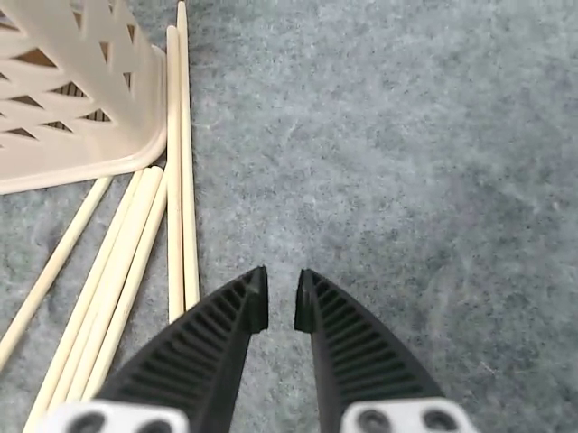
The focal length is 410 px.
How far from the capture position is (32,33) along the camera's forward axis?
0.120 meters

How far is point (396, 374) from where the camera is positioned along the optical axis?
87 millimetres

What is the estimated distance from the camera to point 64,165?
0.604 feet

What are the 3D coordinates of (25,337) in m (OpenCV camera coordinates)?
(-0.116, 0.052, 0.174)

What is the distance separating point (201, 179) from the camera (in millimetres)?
187

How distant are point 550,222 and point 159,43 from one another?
0.204 meters

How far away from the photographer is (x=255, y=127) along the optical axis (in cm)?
19.1

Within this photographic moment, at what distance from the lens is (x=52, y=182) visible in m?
0.190

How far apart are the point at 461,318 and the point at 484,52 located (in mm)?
120

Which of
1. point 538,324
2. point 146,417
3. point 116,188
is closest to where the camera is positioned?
point 146,417

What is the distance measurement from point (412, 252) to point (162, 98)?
133mm

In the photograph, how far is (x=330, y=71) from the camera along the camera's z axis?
195 millimetres

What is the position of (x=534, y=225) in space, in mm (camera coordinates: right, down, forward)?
(91, 3, 157)

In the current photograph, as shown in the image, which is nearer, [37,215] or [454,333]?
[454,333]

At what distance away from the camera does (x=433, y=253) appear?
161 millimetres

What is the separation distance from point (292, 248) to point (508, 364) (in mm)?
90

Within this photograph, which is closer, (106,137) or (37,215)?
(106,137)

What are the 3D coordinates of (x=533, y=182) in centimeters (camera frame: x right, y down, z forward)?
(9.4, -1.4, 16.3)

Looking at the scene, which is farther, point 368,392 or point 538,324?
point 538,324

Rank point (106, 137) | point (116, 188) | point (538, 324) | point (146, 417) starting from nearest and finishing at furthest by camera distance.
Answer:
point (146, 417) → point (538, 324) → point (106, 137) → point (116, 188)

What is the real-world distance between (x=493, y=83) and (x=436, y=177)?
51 millimetres

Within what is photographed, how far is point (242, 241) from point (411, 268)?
0.071 meters

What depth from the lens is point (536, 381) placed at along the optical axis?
14.1cm
